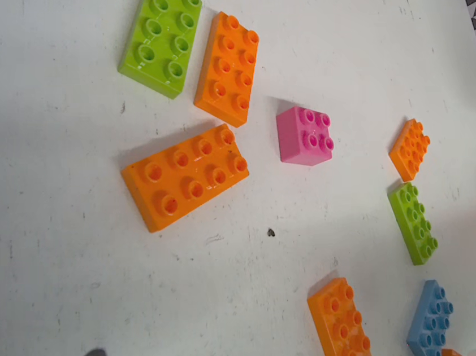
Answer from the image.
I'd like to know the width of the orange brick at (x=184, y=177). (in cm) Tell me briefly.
The orange brick at (x=184, y=177) has a width of 3.2cm.
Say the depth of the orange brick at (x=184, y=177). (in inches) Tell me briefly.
In this image, the depth of the orange brick at (x=184, y=177) is roughly 7.6in.
